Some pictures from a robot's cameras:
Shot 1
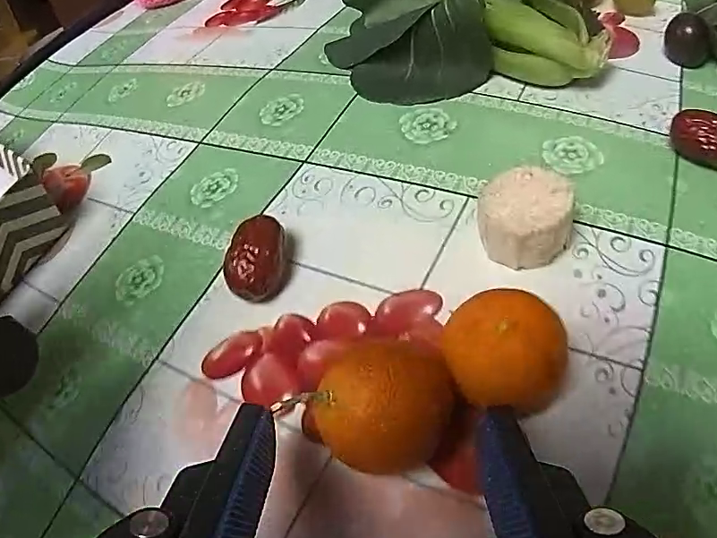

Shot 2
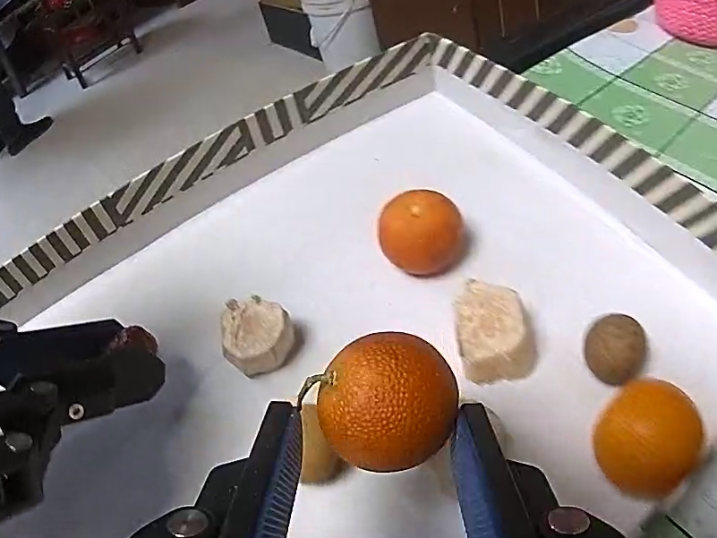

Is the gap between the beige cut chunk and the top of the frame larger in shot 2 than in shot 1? yes
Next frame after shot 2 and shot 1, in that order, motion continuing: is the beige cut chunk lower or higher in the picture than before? higher
